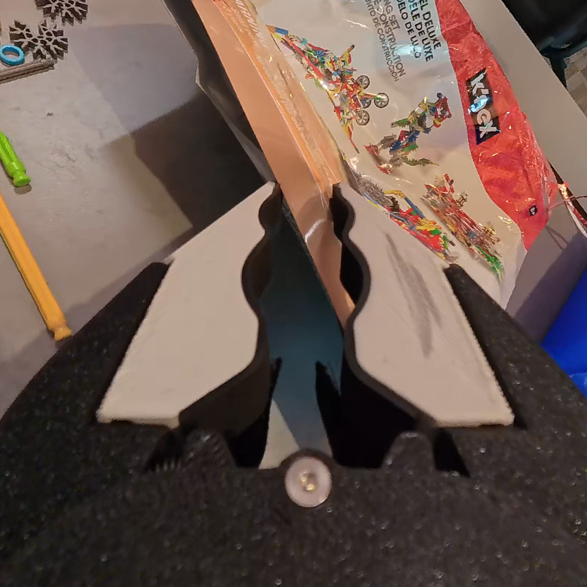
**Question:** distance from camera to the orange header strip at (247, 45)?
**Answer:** The distance from the camera to the orange header strip at (247, 45) is 12.5 cm.

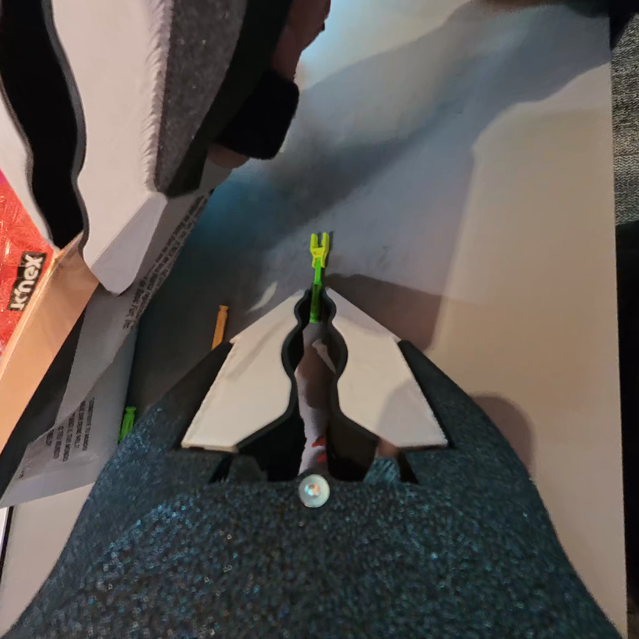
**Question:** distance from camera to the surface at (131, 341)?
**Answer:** The distance from the camera to the surface at (131, 341) is 18.5 cm.

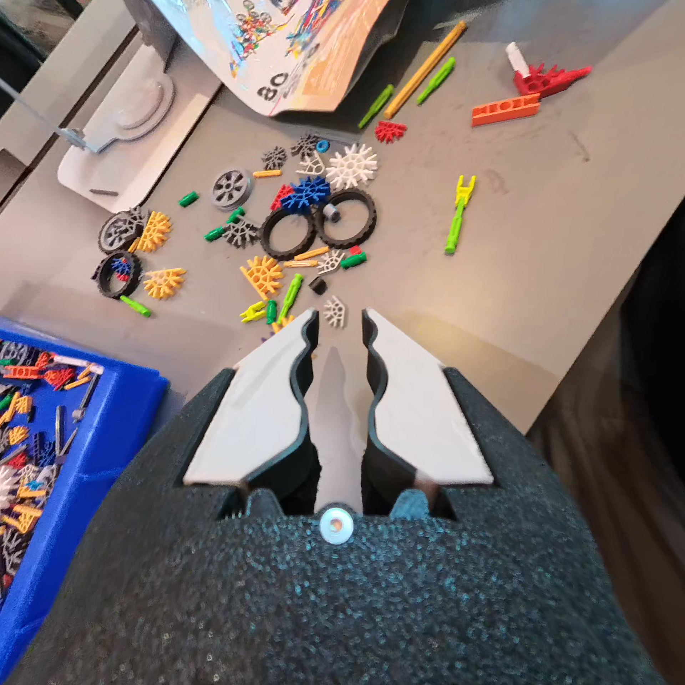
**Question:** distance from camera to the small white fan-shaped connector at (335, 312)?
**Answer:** The distance from the camera to the small white fan-shaped connector at (335, 312) is 18.6 cm.

